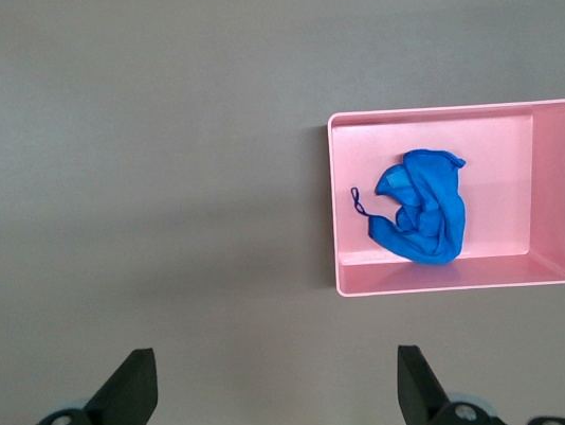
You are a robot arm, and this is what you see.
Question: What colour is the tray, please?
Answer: Pink

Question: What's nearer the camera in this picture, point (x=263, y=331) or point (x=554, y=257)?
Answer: Weighing point (x=263, y=331) against point (x=554, y=257) for camera distance, the nearer is point (x=554, y=257).

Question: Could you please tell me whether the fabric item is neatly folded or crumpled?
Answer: Crumpled

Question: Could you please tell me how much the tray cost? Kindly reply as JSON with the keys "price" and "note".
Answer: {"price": null, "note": "The price can't be told from the photo."}

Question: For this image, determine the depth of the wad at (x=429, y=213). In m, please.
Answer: The camera sees the wad at (x=429, y=213) at a depth of 0.596 meters.

